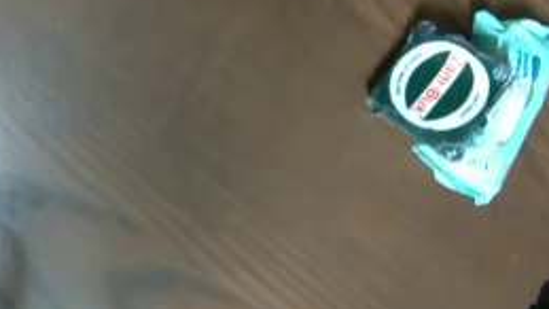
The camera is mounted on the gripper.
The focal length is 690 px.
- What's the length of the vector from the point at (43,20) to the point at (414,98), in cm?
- 22.4cm.
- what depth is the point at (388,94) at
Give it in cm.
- 42.3cm.
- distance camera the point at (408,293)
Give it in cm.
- 48.7cm.
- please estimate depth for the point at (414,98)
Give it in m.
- 0.426m.
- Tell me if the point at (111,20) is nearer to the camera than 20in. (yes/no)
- Yes.
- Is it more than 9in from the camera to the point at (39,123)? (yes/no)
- Yes.
